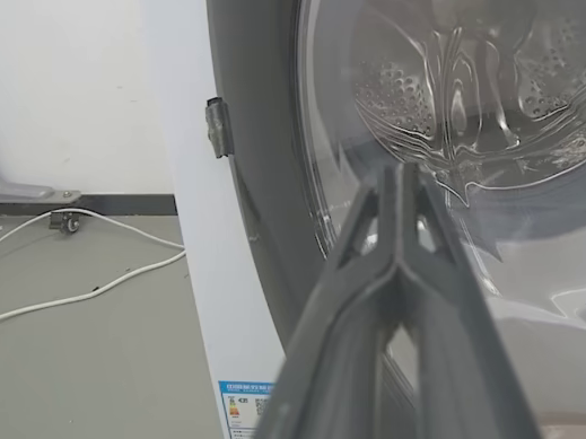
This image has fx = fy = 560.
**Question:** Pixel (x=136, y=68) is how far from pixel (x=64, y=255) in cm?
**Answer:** Around 38.8 cm.

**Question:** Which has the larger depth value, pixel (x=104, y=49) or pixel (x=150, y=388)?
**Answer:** Pixel (x=104, y=49).

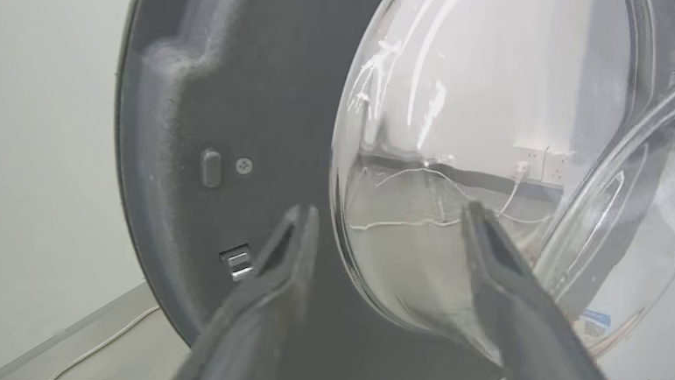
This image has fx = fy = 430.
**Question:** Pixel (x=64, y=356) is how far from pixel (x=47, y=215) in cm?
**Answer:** Around 28.1 cm.

